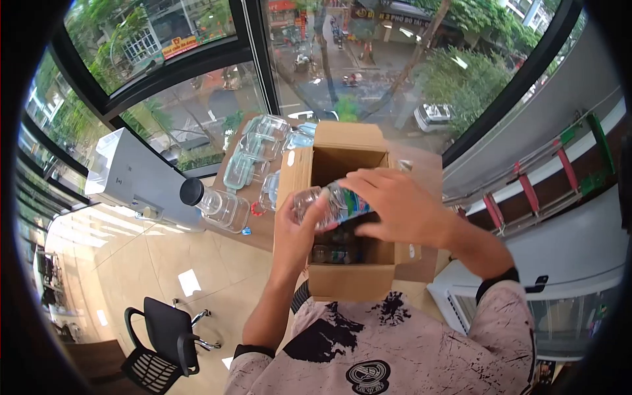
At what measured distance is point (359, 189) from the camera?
255 millimetres

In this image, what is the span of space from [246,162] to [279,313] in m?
0.617

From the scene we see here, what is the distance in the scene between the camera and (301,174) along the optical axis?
0.414 metres

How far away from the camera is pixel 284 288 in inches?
10.67

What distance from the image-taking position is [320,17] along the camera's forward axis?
332.6 cm

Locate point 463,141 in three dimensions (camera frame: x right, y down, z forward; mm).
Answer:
(806, -246, 968)

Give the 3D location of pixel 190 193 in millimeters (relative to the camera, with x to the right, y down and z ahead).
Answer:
(-376, 28, 471)

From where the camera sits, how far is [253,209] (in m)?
0.726

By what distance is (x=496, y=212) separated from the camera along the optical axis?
0.885 metres

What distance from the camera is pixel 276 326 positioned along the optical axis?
29.5cm

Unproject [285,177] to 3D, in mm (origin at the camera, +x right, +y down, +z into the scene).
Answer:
(-86, -11, 422)

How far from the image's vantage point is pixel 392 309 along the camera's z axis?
1.217 ft

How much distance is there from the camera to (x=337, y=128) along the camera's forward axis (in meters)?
0.453
